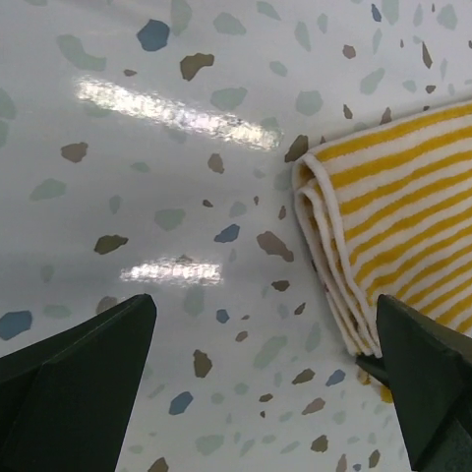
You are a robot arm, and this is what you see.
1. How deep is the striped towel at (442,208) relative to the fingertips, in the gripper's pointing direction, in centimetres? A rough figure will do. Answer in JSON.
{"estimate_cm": 13}
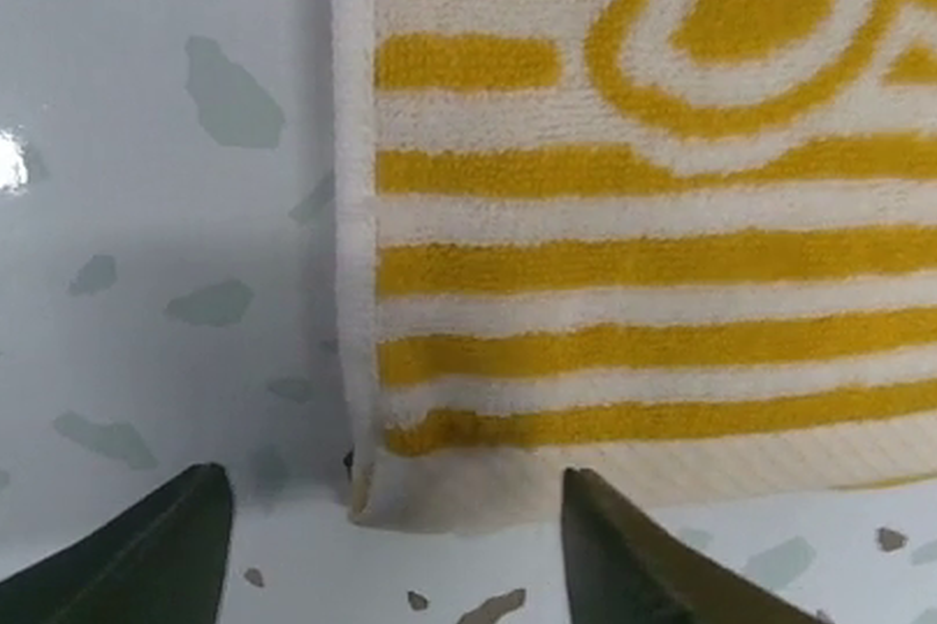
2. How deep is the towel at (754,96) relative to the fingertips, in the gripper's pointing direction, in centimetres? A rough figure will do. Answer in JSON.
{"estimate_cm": 4}
